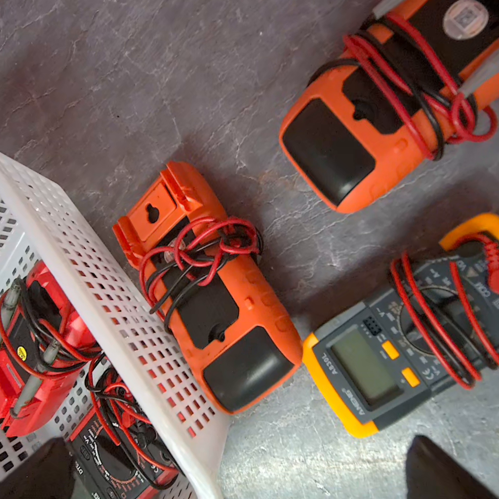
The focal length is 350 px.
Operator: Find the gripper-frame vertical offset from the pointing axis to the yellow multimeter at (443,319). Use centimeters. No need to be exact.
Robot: Shift 2 centimeters down.
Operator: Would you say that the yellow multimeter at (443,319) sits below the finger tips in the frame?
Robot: No.
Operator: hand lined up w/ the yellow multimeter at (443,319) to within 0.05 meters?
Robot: no
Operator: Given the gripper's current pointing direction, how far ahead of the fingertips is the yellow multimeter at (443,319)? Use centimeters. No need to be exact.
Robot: Estimated 9 centimeters.
